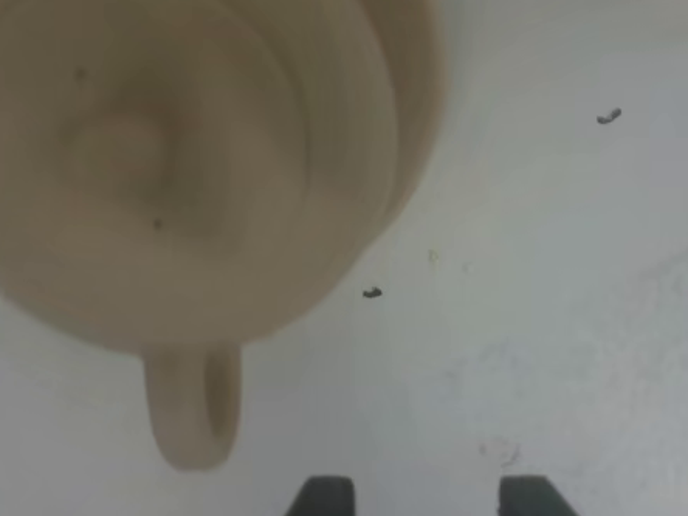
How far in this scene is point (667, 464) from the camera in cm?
25.1

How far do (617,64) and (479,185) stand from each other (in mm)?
42

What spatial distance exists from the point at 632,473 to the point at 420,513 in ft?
0.19

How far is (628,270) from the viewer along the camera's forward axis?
0.763 ft

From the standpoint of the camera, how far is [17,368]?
0.25 metres

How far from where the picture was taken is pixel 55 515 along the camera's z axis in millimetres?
264

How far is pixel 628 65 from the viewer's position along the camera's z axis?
0.713ft

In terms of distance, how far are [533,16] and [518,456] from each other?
0.376 feet

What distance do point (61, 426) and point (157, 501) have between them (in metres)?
0.03

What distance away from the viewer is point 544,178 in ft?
0.74

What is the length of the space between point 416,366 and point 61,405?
0.09 metres

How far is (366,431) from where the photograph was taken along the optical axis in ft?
0.82

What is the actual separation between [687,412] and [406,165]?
102 mm

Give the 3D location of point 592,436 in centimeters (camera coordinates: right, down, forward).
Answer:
(6.6, 4.8, 24.8)

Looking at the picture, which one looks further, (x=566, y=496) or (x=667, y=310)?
(x=667, y=310)

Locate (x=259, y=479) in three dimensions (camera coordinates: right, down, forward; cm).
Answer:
(-2.3, 6.0, 25.5)

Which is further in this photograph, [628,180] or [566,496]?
[628,180]

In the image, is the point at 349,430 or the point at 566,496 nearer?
the point at 566,496

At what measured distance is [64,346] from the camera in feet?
0.81

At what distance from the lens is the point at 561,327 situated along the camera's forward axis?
0.779 feet

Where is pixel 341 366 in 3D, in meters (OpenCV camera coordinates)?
(-0.001, 0.028, 0.243)
